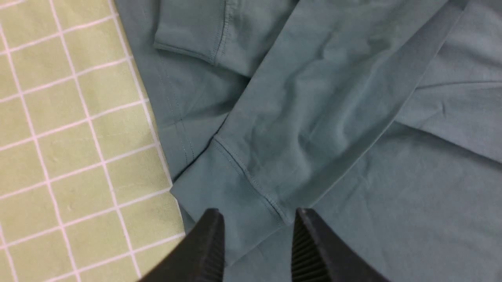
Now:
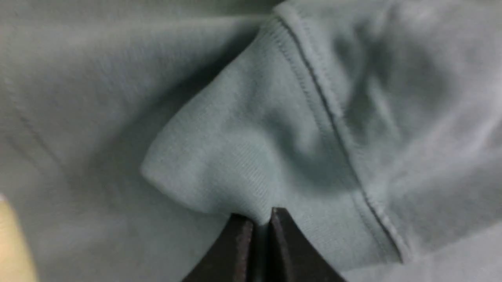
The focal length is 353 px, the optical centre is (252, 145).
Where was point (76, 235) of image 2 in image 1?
[198, 200]
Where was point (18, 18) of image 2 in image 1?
[175, 114]
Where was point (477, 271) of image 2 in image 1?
[391, 202]
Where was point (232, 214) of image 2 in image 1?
on the gripper
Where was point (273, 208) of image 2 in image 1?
moved
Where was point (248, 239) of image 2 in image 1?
on the gripper
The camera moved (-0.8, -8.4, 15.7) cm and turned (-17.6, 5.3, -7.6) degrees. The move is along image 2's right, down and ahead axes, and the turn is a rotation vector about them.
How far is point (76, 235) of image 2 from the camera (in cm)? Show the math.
Same point in image 1: (198, 200)
Lens distortion: small
With the camera's turn undone = (198, 200) rotated by (17.6, -5.3, 7.6) degrees = (164, 81)
Disparity in y = 81 - 235 = -154 px
Pixels from centre = 81 - 145 = -64 px
Depth = (focal length · move down - pixels from centre · move ahead) / disparity = (353 · (-8.4) - (-64) · 15.7) / (-154) = (-2965.2 - (-1004.8)) / (-154) = -1960.4 / (-154) = 12.7 cm
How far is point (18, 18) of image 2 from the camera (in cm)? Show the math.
Same point in image 1: (175, 114)
Lens distortion: small
With the camera's turn undone = (175, 114) rotated by (17.6, -5.3, 7.6) degrees = (145, -18)
Disparity in x = 145 - 18 = 127 px
Pixels from centre = 145 - 252 = -107 px
Depth = (focal length · move right - pixels from centre · move ahead) / disparity = (353 · (-0.8) - (-107) · 15.7) / 127 = (-282.4 - (-1679.9)) / 127 = 1397.5 / 127 = 11.0 cm
